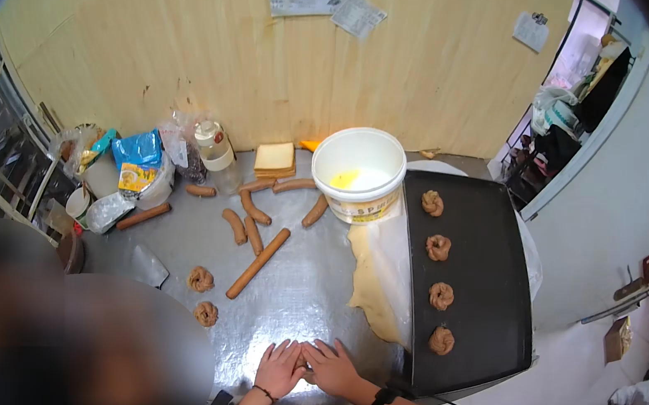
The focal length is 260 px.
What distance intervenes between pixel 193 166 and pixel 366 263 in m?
0.620

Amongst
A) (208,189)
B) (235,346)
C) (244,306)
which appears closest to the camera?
(235,346)

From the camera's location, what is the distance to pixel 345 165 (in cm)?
79.2

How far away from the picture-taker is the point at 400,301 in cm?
55.5

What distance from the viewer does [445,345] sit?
0.483 m

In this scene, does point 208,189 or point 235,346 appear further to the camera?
point 208,189

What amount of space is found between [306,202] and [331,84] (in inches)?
13.80

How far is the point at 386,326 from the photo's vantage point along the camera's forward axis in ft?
1.806

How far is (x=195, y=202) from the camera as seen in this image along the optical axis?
0.747m

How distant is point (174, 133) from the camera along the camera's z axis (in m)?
0.677

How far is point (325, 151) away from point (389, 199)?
28.0 cm

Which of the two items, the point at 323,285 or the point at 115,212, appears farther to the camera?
the point at 115,212

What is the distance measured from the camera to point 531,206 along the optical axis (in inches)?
61.86

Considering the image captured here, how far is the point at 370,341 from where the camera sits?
22.07 inches

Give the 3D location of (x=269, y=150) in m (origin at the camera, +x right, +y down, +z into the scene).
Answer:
(-0.181, -0.176, 0.830)

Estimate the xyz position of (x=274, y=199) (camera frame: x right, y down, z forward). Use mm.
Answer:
(-150, -8, 766)

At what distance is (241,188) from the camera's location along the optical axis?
0.749 meters

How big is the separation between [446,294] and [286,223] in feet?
1.547

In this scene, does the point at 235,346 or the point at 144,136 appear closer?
the point at 235,346

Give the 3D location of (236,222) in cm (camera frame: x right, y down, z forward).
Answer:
(-25.1, 5.6, 69.8)

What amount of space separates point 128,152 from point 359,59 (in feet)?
2.563

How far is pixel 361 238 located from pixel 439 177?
0.321 m

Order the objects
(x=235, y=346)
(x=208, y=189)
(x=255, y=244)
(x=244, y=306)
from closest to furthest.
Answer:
(x=235, y=346) < (x=244, y=306) < (x=255, y=244) < (x=208, y=189)
